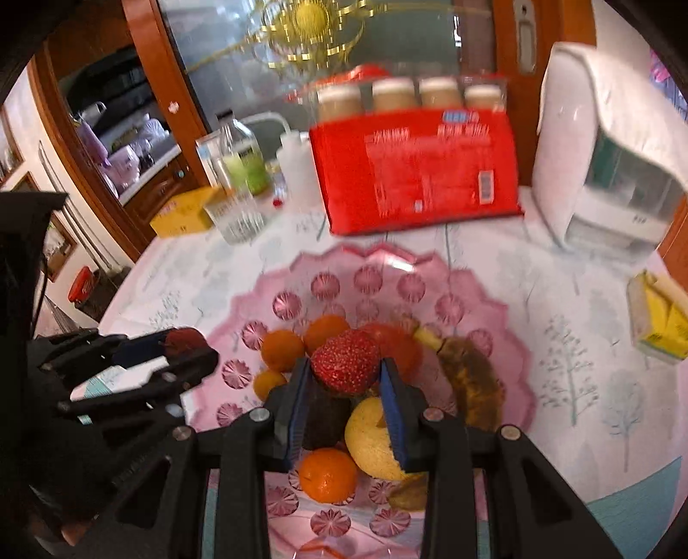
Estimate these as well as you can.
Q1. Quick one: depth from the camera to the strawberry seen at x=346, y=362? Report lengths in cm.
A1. 11.0 centimetres.

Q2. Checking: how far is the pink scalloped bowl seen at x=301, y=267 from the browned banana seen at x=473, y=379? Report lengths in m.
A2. 0.188 metres.

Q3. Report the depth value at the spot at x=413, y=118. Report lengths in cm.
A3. 25.1 centimetres.

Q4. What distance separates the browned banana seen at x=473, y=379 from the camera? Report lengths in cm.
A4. 16.0 centimetres.

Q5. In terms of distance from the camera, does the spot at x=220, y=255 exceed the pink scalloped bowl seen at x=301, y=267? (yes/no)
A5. Yes.

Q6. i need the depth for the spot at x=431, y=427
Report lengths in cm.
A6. 7.2 centimetres.

